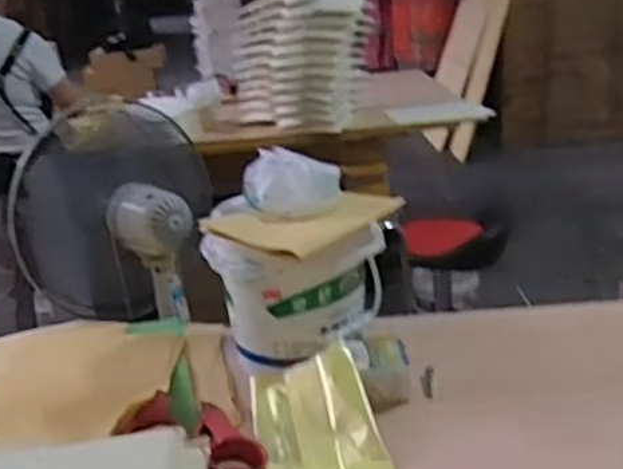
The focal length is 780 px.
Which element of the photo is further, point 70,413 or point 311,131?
point 311,131

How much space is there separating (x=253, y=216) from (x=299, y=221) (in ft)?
0.237

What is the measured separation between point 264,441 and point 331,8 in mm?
1846

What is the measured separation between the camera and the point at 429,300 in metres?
2.696

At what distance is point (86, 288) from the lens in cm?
262.4

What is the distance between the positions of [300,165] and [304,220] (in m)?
0.083

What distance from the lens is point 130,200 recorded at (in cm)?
146.1

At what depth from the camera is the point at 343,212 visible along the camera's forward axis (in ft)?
3.943

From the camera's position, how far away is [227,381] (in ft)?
4.102

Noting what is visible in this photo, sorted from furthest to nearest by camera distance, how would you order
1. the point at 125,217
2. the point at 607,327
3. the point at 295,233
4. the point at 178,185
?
the point at 178,185 > the point at 125,217 > the point at 607,327 > the point at 295,233

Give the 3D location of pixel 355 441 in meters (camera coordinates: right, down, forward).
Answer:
(0.060, 0.282, 1.052)

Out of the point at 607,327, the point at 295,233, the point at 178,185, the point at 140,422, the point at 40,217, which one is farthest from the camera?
the point at 40,217

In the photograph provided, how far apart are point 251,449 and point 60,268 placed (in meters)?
1.726

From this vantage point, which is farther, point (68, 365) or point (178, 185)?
point (178, 185)

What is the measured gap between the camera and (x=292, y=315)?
1.182m

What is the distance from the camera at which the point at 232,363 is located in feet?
4.266

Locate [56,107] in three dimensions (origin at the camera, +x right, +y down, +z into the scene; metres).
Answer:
(-0.788, -0.392, 2.404)

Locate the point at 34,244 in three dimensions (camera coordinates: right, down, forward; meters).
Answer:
(-0.907, 0.033, 2.532)

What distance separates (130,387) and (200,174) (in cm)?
58.4

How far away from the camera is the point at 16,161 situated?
243.2cm

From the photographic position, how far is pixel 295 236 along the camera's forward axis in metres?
1.173

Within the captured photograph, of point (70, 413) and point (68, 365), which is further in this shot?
point (68, 365)

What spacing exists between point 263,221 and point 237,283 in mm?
103
